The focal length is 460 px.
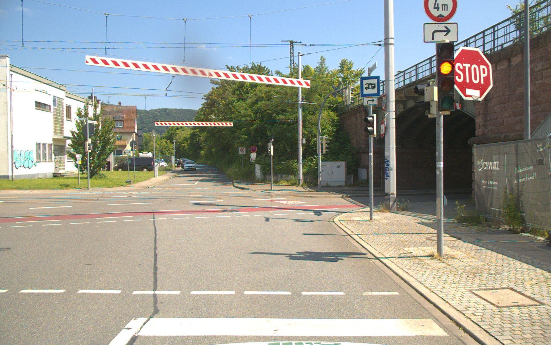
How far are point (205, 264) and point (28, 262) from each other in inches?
113

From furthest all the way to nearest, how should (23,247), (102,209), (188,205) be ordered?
(188,205) > (102,209) > (23,247)

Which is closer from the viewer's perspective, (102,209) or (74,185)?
(102,209)

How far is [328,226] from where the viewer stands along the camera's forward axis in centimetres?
1281

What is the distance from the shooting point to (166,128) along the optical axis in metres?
31.8

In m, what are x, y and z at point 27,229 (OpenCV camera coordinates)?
(-6.22, 1.41, 11.42)

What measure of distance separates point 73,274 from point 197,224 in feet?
19.5

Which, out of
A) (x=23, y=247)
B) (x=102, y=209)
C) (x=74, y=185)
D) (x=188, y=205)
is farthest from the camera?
(x=74, y=185)

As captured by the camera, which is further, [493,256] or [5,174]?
[5,174]

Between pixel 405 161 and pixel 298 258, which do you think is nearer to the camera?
pixel 298 258

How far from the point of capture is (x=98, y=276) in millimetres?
6516

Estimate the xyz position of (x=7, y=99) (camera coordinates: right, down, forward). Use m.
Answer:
(-20.17, -4.97, 34.24)

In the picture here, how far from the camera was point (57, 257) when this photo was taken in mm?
7883

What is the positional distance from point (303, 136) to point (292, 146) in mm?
2544

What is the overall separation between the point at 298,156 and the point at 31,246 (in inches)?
1164

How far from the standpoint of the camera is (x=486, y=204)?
39.6 feet

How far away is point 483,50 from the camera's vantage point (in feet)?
27.0

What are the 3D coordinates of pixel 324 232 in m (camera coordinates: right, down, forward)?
(1.12, 1.49, 11.57)

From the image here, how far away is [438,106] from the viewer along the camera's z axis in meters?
8.04

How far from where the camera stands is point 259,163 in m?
37.8

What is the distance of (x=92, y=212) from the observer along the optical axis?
15.4 m

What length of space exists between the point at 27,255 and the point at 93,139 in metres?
29.1

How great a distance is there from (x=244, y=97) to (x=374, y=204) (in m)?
24.6
